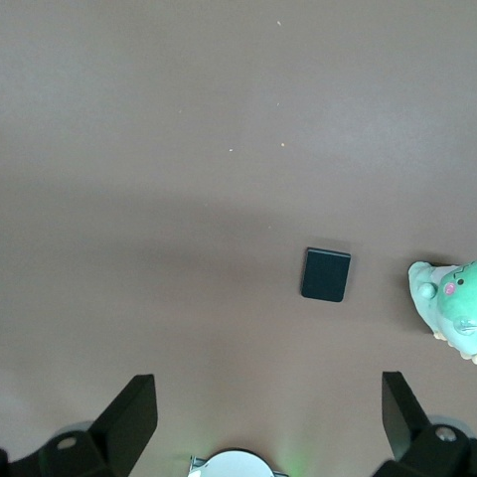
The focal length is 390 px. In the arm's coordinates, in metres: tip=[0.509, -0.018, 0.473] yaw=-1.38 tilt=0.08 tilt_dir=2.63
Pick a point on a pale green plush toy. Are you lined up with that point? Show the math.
Pale green plush toy: pixel (469, 303)
Going straight down, the gripper lands at: (300, 224)
Gap right in the picture ≈ 0.213 m
Gap up in the picture ≈ -0.078 m
Picture right, in the arm's axes = (cos(yaw), sin(yaw)) = (cos(-1.38), sin(-1.38)) = (0.190, -0.982)
Picture up, in the arm's axes = (-sin(yaw), cos(yaw)) = (0.982, 0.190)
Move = gap right × picture right + gap up × picture up = 0.213 × (0.190, -0.982) + (-0.078) × (0.982, 0.190) = (-0.036, -0.224) m
Target = tip + move = (0.509, -0.018) + (-0.036, -0.224) = (0.473, -0.242) m
Length of the move = √((-0.036)² + (-0.224)²) = 0.227 m
Lined up (within 0.02 m)? 0.227 ≥ 0.02, so no
